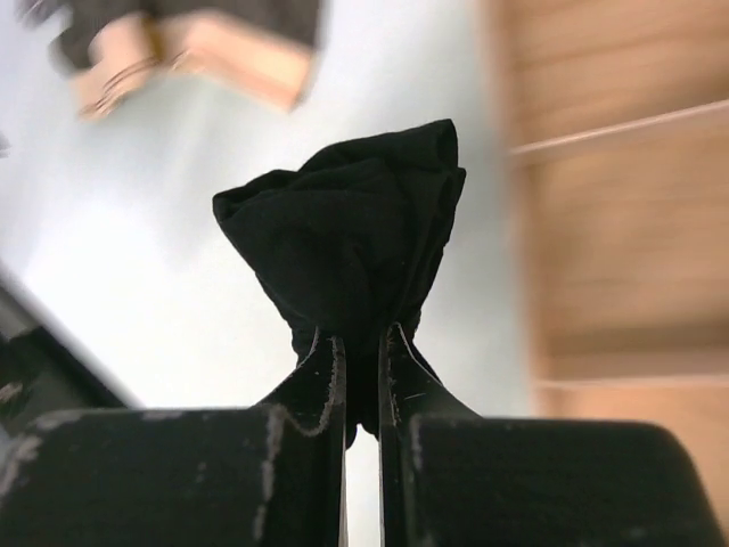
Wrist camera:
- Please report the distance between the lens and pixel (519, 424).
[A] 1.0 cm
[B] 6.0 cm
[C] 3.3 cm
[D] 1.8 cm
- C
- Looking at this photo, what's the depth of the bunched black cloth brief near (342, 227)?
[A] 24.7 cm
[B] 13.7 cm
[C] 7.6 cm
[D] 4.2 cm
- B
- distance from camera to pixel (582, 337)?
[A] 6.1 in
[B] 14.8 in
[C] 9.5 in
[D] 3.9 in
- C
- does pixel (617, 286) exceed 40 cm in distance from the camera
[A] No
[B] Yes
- A
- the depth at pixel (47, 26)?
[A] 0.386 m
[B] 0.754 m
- A
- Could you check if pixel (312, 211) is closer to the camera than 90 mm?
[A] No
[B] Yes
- A
